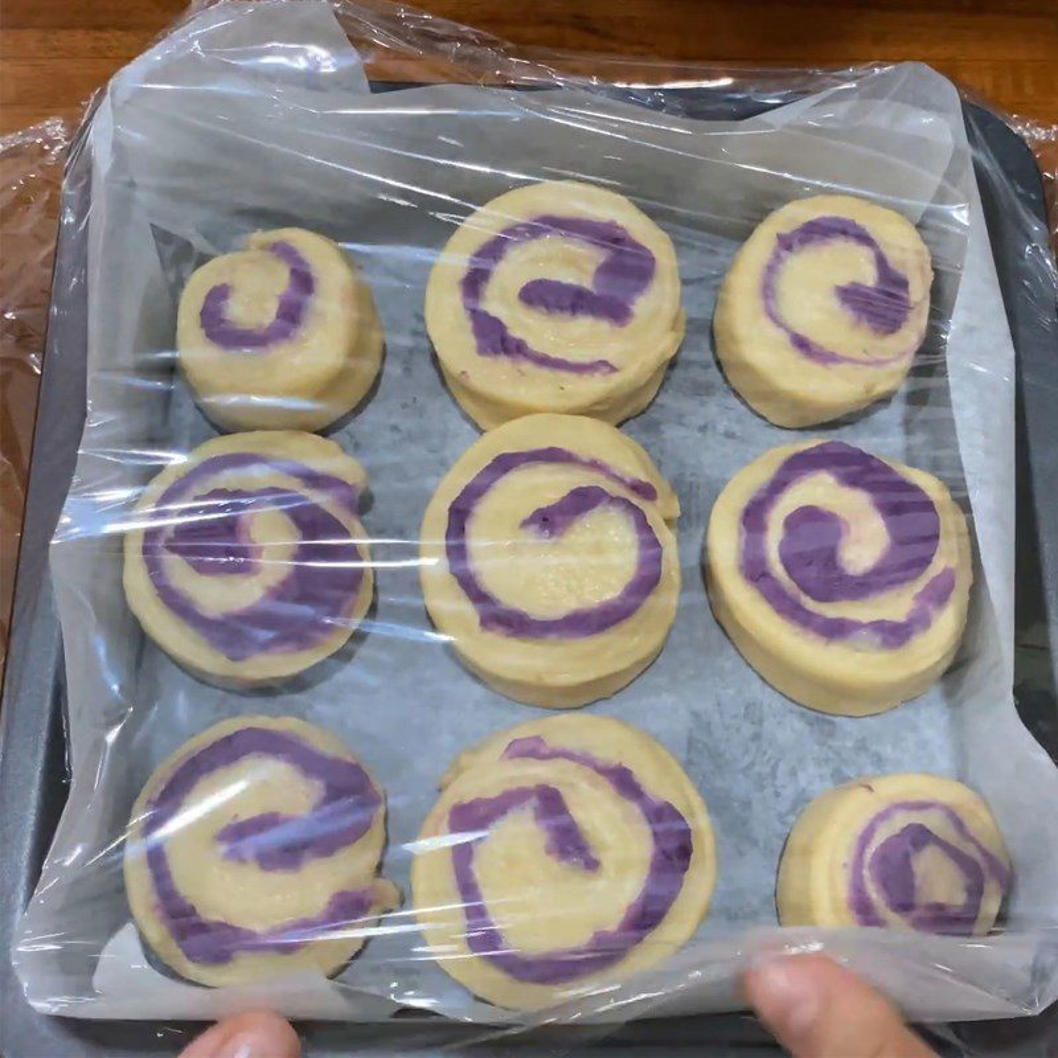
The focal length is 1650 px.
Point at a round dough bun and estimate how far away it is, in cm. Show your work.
Position in the image: (562, 861)
Endpoints: (427, 946), (689, 782)
Size in the image = sqrt((689 - 427)^2 + (946 - 782)^2) = 309 px
True size ≈ 7.0 cm
Distance = focal length * true size / size in the image = 1650 * 7.0 / 309 = 37.4 cm
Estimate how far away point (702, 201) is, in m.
0.437
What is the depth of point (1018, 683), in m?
0.391
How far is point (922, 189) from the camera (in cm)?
42.7
